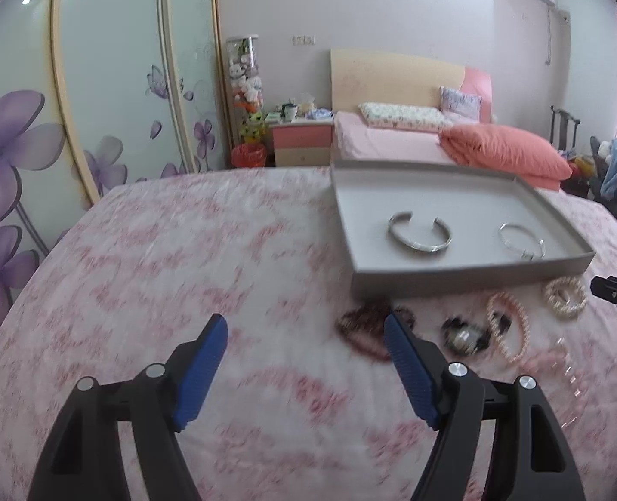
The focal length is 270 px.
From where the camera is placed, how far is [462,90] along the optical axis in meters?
1.675

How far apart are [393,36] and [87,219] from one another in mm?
2301

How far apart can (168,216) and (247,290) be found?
0.592 ft

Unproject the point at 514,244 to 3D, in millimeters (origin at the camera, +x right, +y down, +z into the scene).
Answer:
(240, -8, 240)

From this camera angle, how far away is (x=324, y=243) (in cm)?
25.5

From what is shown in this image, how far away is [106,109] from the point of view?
0.669 meters

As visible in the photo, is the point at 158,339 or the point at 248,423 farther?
the point at 158,339

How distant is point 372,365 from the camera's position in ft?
0.517

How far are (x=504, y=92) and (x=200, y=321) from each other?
2914mm

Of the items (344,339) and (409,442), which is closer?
(409,442)

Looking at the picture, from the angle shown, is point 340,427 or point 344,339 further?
point 344,339

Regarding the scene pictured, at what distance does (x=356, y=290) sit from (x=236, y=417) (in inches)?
4.70

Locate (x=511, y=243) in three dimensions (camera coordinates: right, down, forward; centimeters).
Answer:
(23.7, -0.9, 24.2)

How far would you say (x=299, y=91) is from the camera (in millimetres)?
1870

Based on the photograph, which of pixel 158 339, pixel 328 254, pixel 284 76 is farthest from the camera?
pixel 284 76

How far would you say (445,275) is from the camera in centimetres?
17.7

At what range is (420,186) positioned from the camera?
13.19 inches

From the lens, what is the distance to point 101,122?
662 mm

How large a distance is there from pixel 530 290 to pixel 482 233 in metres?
0.091

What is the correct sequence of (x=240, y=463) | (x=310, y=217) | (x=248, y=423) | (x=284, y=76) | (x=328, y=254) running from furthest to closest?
(x=284, y=76) → (x=310, y=217) → (x=328, y=254) → (x=248, y=423) → (x=240, y=463)

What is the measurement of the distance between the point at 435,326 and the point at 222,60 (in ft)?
7.409

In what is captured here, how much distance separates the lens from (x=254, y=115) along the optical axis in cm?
182.8

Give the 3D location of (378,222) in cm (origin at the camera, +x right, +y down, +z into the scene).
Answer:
(7.5, -3.0, 27.6)
